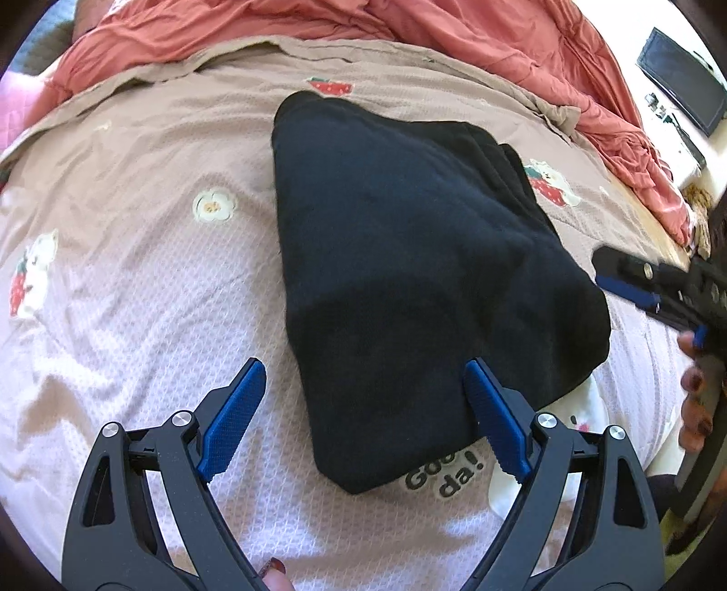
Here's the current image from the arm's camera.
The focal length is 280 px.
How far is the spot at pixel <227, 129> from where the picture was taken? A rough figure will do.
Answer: About 21 centimeters
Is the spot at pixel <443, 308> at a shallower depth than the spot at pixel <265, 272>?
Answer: Yes
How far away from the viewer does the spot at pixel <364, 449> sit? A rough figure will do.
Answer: About 9 centimeters
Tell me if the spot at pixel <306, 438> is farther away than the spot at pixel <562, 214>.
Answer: No
